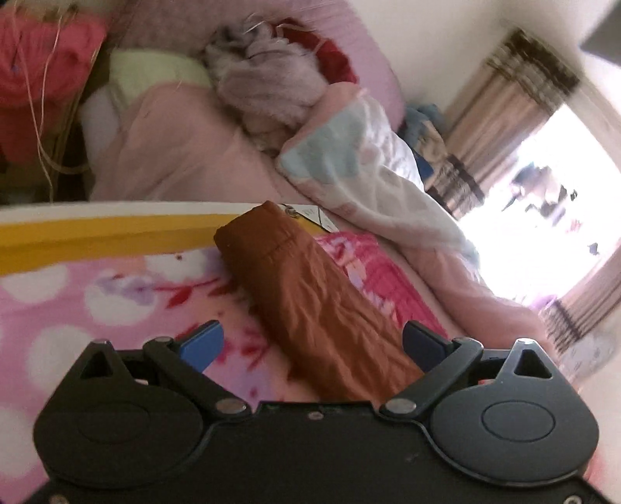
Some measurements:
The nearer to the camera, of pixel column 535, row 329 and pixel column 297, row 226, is pixel column 297, row 226.
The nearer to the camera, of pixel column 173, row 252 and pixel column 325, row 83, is pixel column 173, row 252.
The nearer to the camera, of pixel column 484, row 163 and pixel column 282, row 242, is pixel column 282, row 242.
